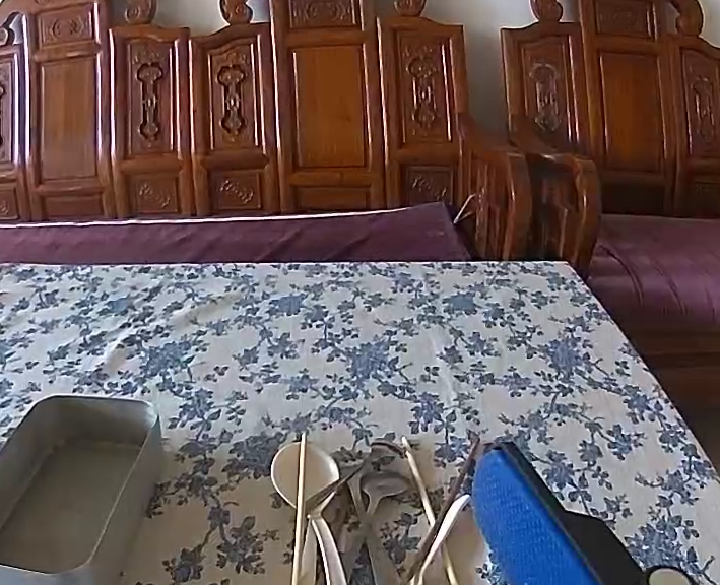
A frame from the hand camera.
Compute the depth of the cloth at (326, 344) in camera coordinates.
728 millimetres
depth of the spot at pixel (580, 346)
722 millimetres
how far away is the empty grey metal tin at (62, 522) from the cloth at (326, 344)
370 millimetres
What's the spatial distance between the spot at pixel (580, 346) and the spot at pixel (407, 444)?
287 millimetres
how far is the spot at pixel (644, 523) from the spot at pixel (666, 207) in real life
1299 millimetres
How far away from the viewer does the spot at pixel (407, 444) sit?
555 millimetres
